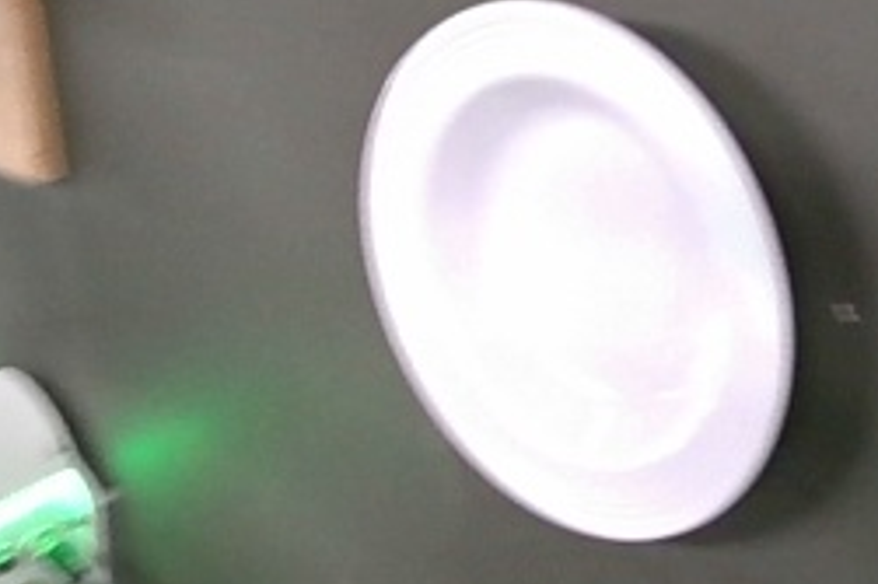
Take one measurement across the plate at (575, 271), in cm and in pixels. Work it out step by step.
Actual size: about 21.7 cm
Edge pixels: (452, 19), (705, 526)
Size in the image = sqrt((705 - 452)^2 + (526 - 19)^2) = 567 px
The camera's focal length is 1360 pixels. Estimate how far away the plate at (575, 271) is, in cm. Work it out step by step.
Distance = focal length * actual size / size in the image = 1360 * 21.7 / 567 = 52.0 cm
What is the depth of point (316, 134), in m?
0.660
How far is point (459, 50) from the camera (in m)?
0.533
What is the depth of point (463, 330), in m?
0.588
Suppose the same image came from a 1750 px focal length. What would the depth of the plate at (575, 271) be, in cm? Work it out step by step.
Distance = focal length * actual size / size in the image = 1750 * 21.7 / 567 = 67.0 cm
